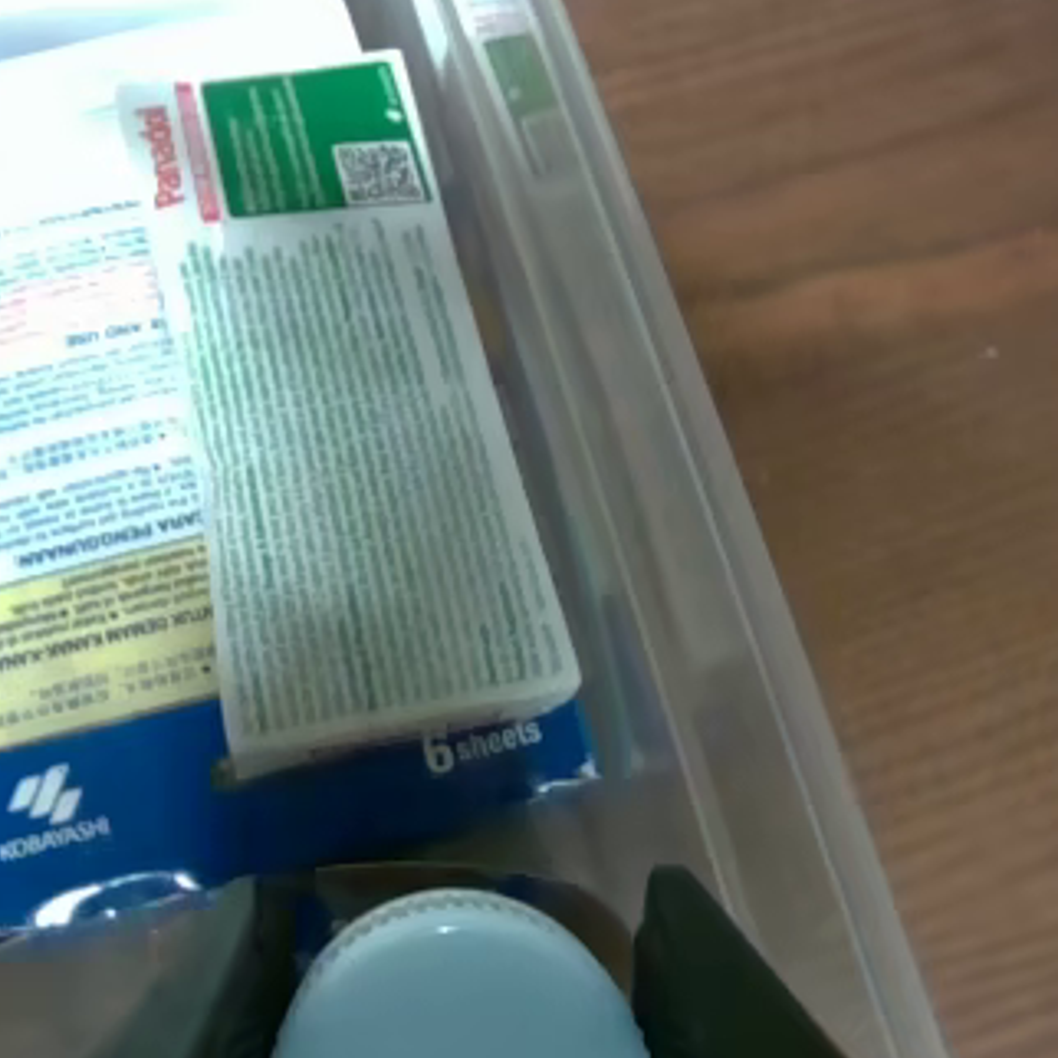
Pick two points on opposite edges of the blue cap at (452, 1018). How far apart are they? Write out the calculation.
Real size ≈ 2.6 cm
Edge pixels: (287, 1018), (632, 1018)
Size in the image = 632 − 287 = 345 px
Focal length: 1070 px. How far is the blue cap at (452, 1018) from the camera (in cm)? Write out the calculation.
Distance = focal length × real size / size in the image = 1070 × 2.6 / 345 = 8.1 cm
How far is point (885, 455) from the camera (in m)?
0.23
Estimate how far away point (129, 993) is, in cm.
18.8
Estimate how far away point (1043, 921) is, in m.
0.20
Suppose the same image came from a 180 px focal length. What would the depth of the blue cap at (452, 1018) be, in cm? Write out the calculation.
Distance = focal length × real size / size in the image = 180 × 2.6 / 345 = 1.4 cm
